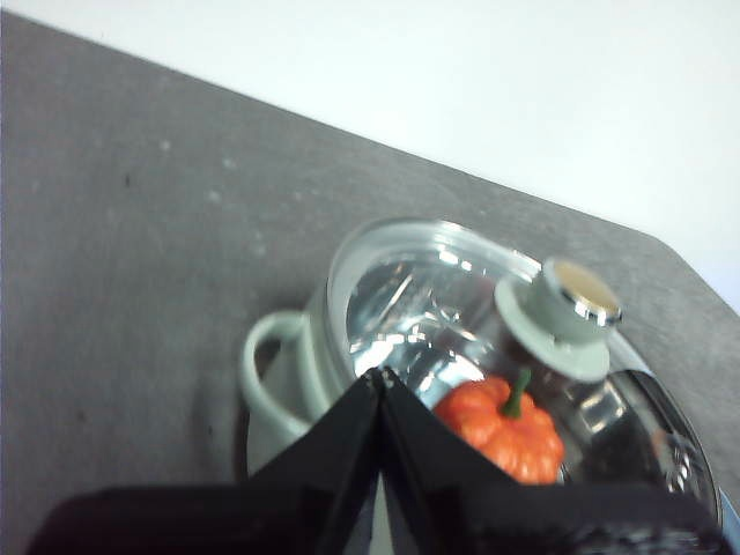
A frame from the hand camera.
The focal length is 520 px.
How far off is the spot at x=263, y=290 from whoever took this picture, in centimetres? A rough figure will do.
Answer:
45 centimeters.
Depth check: is the spot at x=111, y=268 in front of the spot at x=57, y=442 from the camera's point of view? Answer yes or no.
Answer:
No.
How far away from the viewer does the spot at x=264, y=260 sit, in centimetres? A rough figure will do.
Answer:
48 centimeters.
Estimate how far from the lens the spot at x=695, y=407 is. I need it in centimetres. A rough figure will do.
Answer:
65 centimeters.
Range to the spot at x=228, y=420, in centimetres? A rough figure will do.
Answer:
34 centimeters.
distance camera the spot at x=325, y=73
I need it in centimetres. A rough figure will do.
Answer:
73 centimeters.
